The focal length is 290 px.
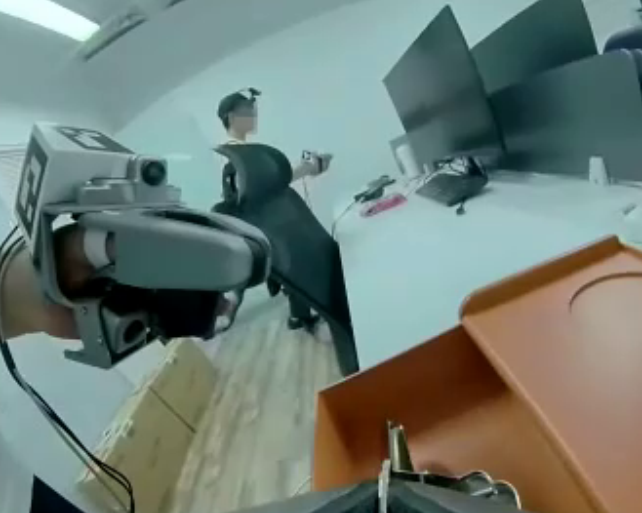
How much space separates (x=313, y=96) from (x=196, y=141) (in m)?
1.196

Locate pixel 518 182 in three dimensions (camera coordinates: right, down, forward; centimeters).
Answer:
(51.8, -22.9, 70.7)

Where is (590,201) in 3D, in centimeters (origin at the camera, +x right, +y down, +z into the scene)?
(47.1, -13.1, 41.1)

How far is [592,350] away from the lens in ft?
0.332

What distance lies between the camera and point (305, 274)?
2.457ft

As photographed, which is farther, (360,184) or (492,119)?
(360,184)

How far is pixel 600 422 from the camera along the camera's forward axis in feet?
0.231

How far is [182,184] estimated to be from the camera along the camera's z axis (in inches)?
119.11

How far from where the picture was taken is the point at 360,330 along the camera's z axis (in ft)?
1.281

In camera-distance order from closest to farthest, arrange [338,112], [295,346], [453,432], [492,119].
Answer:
[453,432], [492,119], [295,346], [338,112]

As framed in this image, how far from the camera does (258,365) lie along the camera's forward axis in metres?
2.161

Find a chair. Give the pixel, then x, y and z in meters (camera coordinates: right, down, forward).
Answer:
(278, 225), at (-0.111, -0.082, 0.795)

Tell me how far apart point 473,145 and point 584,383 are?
801 mm

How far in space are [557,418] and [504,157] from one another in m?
0.960

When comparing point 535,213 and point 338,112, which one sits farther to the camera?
point 338,112

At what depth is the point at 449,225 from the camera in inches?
24.69

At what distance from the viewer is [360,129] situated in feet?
9.490

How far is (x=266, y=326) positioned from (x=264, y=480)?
70.27 inches
